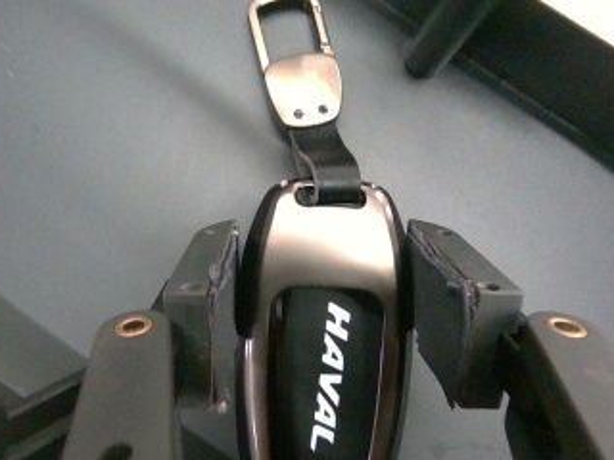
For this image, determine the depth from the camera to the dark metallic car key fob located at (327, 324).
85 millimetres.

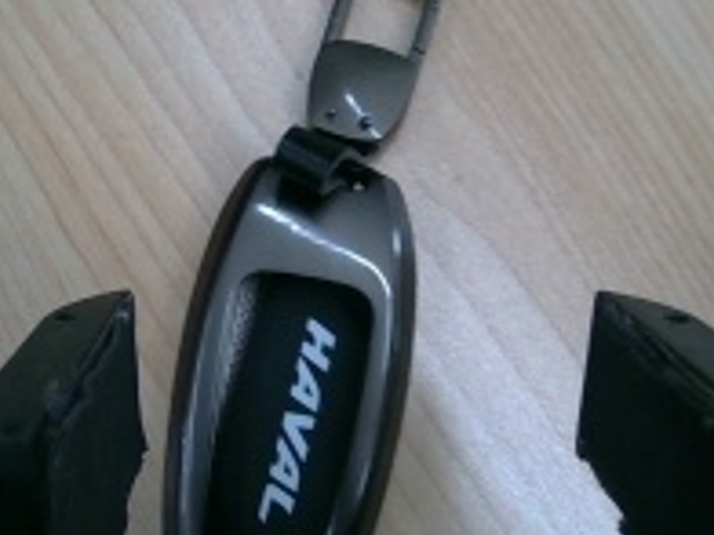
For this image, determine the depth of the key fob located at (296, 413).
137 millimetres.

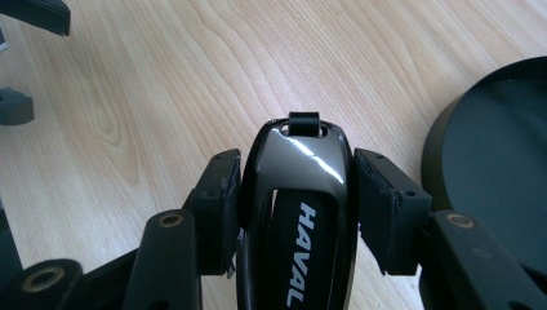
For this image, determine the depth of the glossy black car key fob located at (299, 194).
82 millimetres.

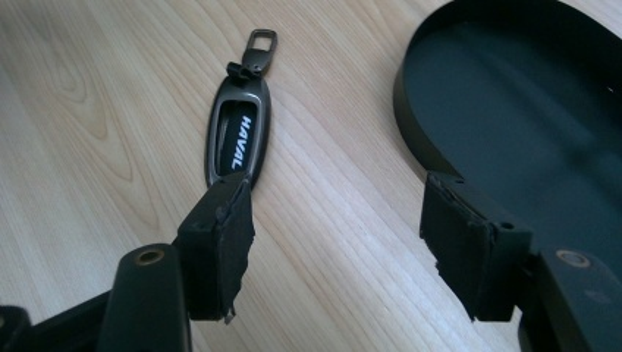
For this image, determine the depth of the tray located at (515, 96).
236 millimetres.

